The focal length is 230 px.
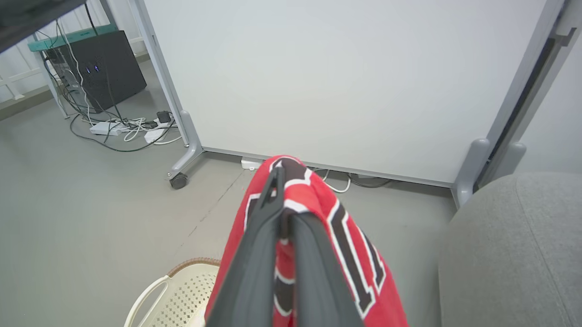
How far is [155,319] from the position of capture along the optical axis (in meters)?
0.417

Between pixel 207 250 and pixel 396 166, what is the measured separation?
62.5cm

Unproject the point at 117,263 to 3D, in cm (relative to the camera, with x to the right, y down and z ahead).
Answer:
(-50.9, 29.2, 63.6)

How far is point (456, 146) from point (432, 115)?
117 mm

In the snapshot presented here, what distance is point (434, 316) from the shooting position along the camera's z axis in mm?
487

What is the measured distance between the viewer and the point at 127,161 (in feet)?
3.442

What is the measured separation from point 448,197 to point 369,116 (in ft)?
1.296

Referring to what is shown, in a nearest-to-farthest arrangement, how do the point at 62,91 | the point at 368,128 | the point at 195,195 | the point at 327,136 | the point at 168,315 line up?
the point at 168,315, the point at 368,128, the point at 327,136, the point at 195,195, the point at 62,91

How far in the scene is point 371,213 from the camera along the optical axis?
0.720 meters

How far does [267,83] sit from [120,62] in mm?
1713

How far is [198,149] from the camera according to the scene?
94.7cm

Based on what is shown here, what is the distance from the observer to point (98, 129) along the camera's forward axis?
1298 millimetres

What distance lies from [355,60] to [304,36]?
0.470 ft

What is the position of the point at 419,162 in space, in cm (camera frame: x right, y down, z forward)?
(38.2, -0.4, 67.6)

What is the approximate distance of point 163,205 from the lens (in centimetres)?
80.8

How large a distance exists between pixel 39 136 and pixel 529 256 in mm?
2202

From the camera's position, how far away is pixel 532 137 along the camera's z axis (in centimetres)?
53.3

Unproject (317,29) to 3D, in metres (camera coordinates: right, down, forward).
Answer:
(0.065, -0.328, 0.545)

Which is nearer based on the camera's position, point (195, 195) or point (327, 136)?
point (327, 136)

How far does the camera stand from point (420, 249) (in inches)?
24.13

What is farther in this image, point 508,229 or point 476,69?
point 476,69

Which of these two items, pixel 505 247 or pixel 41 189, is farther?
pixel 41 189

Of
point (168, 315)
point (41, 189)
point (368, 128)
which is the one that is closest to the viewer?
point (168, 315)
